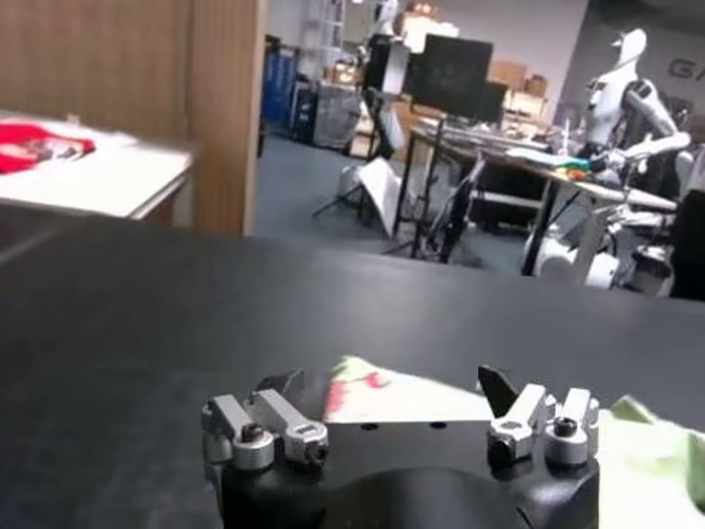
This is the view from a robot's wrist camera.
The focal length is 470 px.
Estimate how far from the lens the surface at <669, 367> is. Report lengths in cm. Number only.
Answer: 46.3
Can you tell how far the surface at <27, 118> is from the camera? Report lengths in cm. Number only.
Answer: 98.9
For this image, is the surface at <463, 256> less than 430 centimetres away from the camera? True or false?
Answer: true
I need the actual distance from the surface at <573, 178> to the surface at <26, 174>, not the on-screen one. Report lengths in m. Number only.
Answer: 1.616
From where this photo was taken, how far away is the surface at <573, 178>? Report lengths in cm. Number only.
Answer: 167.3
